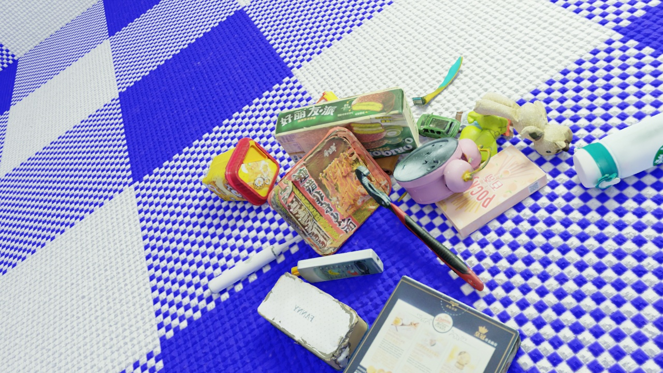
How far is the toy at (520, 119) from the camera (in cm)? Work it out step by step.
Opposite edges: (484, 94), (569, 149)
Physical size ≈ 16.0 cm
Apparent size = √((569 − 484)² + (149 − 94)²) = 101 px
Focal length ≈ 480 px
Distance = focal length × physical size ÷ apparent size = 480 × 16.0 ÷ 101 = 76.0 cm
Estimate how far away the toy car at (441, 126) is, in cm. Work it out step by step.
Opposite edges: (416, 123), (458, 131)
Physical size ≈ 7.8 cm
Apparent size = √((458 − 416)² + (131 − 123)²) = 43 px
Distance = focal length × physical size ÷ apparent size = 480 × 7.8 ÷ 43 = 87.1 cm
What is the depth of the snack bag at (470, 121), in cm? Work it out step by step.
Opposite edges: (456, 118), (513, 128)
Physical size ≈ 10.3 cm
Apparent size = √((513 − 456)² + (128 − 118)²) = 58 px
Distance = focal length × physical size ÷ apparent size = 480 × 10.3 ÷ 58 = 85.2 cm
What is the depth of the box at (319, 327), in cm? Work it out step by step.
Opposite edges: (271, 289), (355, 348)
Physical size ≈ 16.0 cm
Apparent size = √((355 − 271)² + (348 − 289)²) = 103 px
Distance = focal length × physical size ÷ apparent size = 480 × 16.0 ÷ 103 = 74.6 cm
